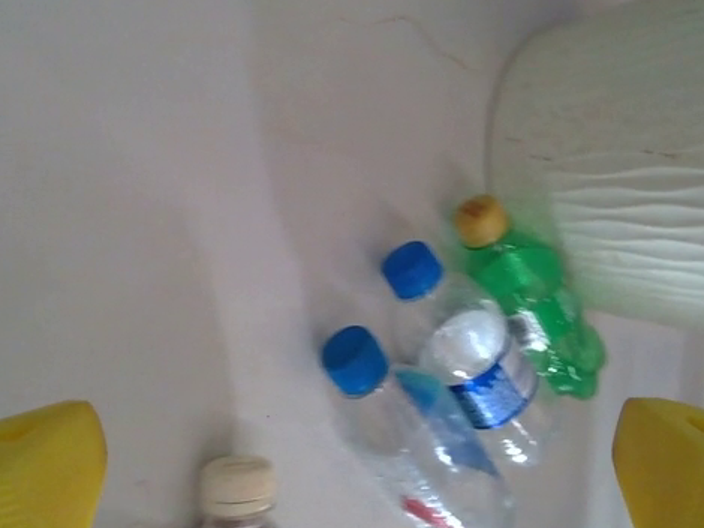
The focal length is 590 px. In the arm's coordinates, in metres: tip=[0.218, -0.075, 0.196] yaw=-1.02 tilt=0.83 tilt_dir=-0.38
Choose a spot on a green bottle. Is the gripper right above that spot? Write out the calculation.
Green bottle: at (519, 270)
Spot straight below the gripper: (54, 306)
Offset right in the image ≈ 0.243 m
Offset up in the image ≈ 0.000 m
Image right, in the arm's axes = (cos(yaw), sin(yaw)) = (cos(-1.02), sin(-1.02)) = (0.523, -0.852)
Image up, in the arm's axes = (-sin(yaw), cos(yaw)) = (0.852, 0.523)
Move = offset right · image right + offset up · image up = 0.243 · (0.523, -0.852) + 0.000 · (0.852, 0.523) = (0.127, -0.207) m
Goal = tip + move = (0.218, -0.075) + (0.127, -0.207) = (0.345, -0.282) m
Length of the move = √(0.127² + (-0.207)²) = 0.243 m
Lined up (within 0.02 m)? 0.243 ≥ 0.02, so no
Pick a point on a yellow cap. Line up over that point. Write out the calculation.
Yellow cap: at (483, 219)
Spot straight below the gripper: (54, 306)
Offset right in the image ≈ 0.217 m
Offset up in the image ≈ 0.031 m
Image right, in the arm's axes = (cos(yaw), sin(yaw)) = (cos(-1.02), sin(-1.02)) = (0.523, -0.852)
Image up, in the arm's axes = (-sin(yaw), cos(yaw)) = (0.852, 0.523)
Move = offset right · image right + offset up · image up = 0.217 · (0.523, -0.852) + 0.031 · (0.852, 0.523) = (0.140, -0.169) m
Goal = tip + move = (0.218, -0.075) + (0.140, -0.169) = (0.358, -0.244) m
Length of the move = √(0.140² + (-0.169)²) = 0.219 m
Lined up to begin with (within 0.02 m)? 0.219 ≥ 0.02, so no
